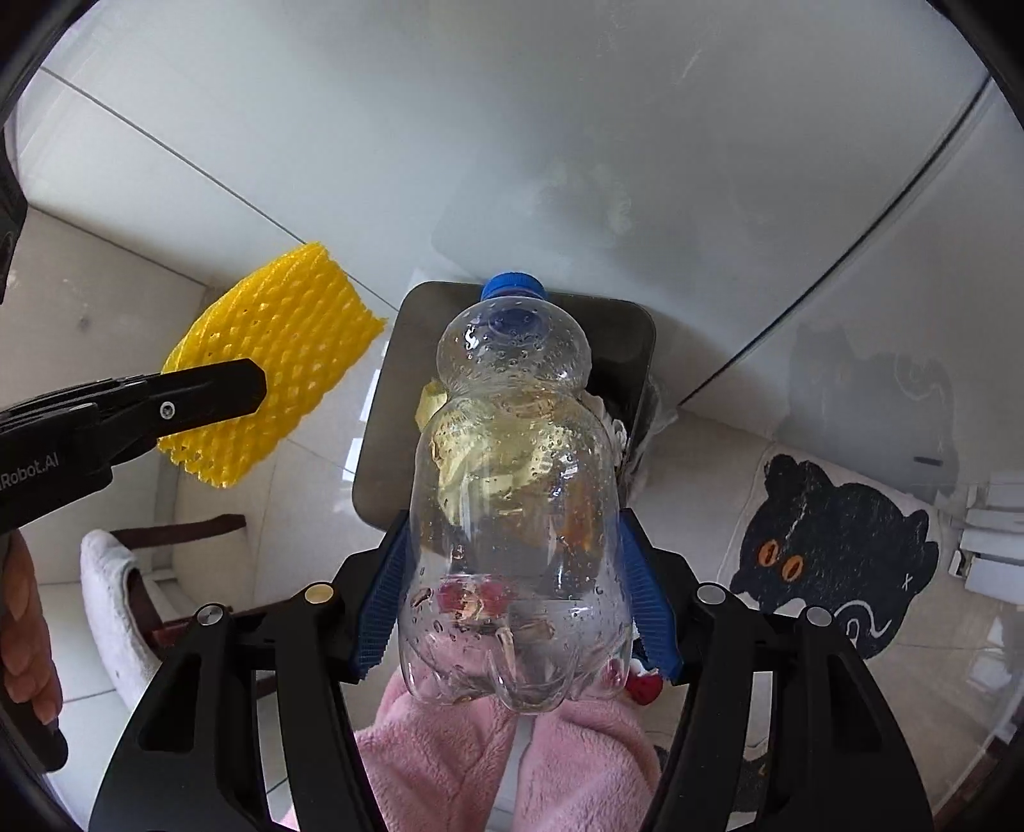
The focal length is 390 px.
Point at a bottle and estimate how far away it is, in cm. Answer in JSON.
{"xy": [512, 487], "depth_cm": 9.0}
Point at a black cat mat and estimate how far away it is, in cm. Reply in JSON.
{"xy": [832, 544], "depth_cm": 47.9}
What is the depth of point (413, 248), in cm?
26.4
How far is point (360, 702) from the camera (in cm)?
66.6
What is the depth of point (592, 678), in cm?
7.1
